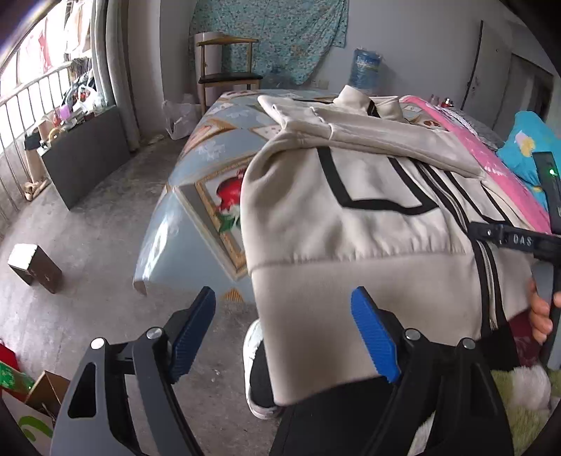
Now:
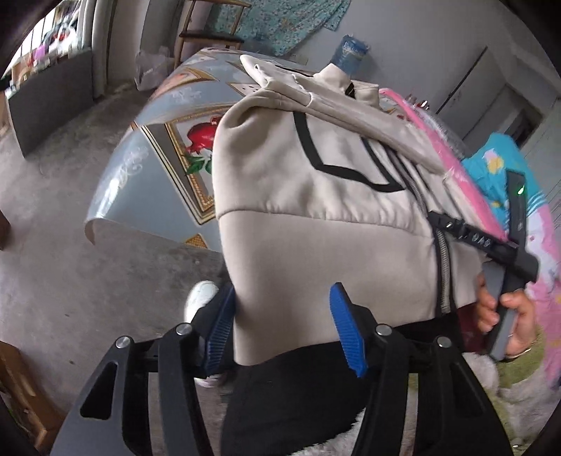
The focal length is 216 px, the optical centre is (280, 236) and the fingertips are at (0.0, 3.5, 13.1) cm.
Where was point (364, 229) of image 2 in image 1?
[396, 262]
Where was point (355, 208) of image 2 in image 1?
[385, 242]
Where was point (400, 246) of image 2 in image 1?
[437, 271]
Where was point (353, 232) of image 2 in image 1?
[385, 267]
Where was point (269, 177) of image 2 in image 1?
[296, 227]
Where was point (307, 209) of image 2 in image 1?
[336, 253]
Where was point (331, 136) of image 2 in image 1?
[358, 165]
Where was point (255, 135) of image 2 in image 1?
[280, 183]
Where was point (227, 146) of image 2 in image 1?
[252, 202]
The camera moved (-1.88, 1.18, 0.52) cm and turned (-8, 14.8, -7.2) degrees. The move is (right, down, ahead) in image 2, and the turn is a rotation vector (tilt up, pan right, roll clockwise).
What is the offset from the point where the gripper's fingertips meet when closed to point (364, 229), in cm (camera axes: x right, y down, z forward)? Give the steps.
Match in image 1: (396, 262)
Lens distortion: too large to triangulate
Depth by eye ≈ 15.1 cm
Right of the camera ≈ 6.2 cm
Down from the camera ≈ -0.5 cm
From the fingertips = (right, down, depth) − fingertips = (6.2, -0.5, 15.1) − (0.0, 3.5, 13.1) = (6.2, -4.0, 2.0) cm
Would closing now pinch that exact spot? no
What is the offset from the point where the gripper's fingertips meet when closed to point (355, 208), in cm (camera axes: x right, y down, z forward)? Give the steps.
Match in image 1: (385, 242)
Lens distortion: too large to triangulate
Depth by eye ≈ 16.0 cm
Right of the camera ≈ 5.8 cm
Down from the camera ≈ -2.2 cm
From the fingertips = (right, down, depth) − fingertips = (5.8, -2.2, 16.0) − (0.0, 3.5, 13.1) = (5.8, -5.7, 2.9) cm
Would closing now pinch that exact spot? no
